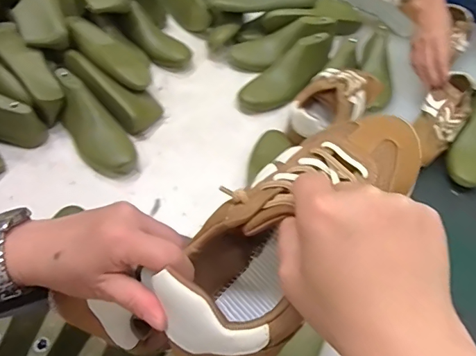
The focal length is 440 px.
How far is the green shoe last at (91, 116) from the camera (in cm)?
78.7
